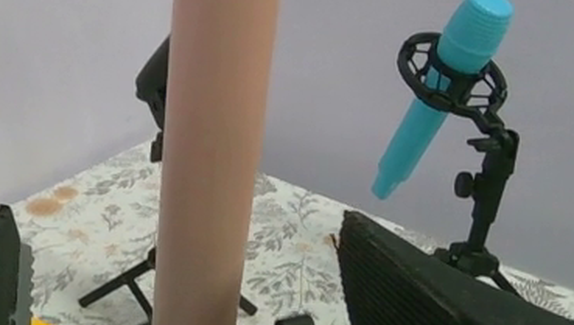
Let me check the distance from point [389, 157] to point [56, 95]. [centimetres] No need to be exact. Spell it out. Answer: Thirty-eight centimetres.
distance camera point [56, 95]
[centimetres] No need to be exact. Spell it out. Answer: Seventy-four centimetres.
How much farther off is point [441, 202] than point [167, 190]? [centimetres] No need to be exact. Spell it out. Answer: Seventy-one centimetres.
